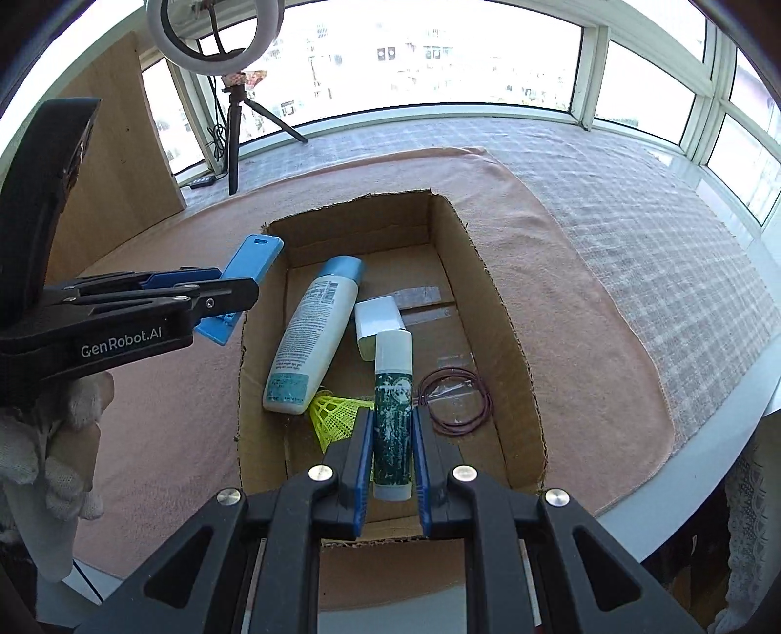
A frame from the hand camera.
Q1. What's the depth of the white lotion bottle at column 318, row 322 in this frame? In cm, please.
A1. The white lotion bottle at column 318, row 322 sits about 20.7 centimetres away.

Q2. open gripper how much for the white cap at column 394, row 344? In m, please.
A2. Just about 0.015 metres.

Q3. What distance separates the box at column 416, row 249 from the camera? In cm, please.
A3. About 29.0 centimetres.

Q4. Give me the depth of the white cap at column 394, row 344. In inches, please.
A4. Maybe 4.8 inches.

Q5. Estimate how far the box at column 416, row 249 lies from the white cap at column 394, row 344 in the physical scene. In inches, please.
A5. The distance is about 7.6 inches.

